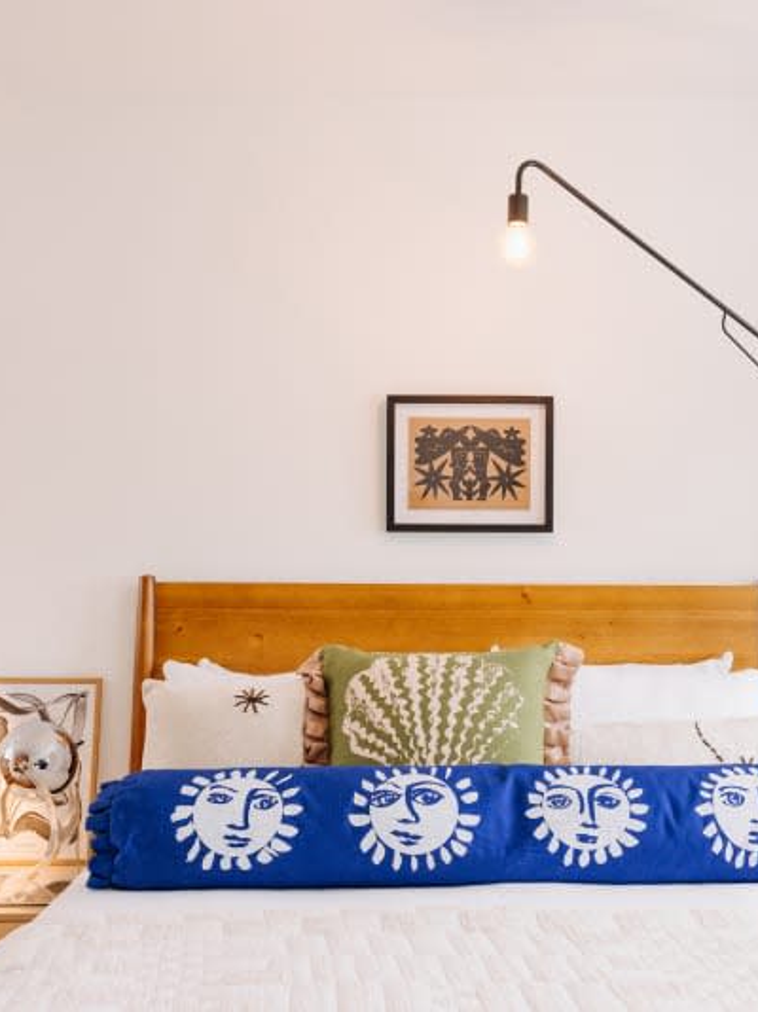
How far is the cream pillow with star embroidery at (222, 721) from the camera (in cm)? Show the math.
Endpoints: (144, 714), (304, 714)
Real span ~ 34.9 cm
Apparent span = 304 - 144 = 160 px
Focal length ~ 1190 px
Depth = focal length * real span / apparent span = 1190 * 34.9 / 160 = 259.6 cm
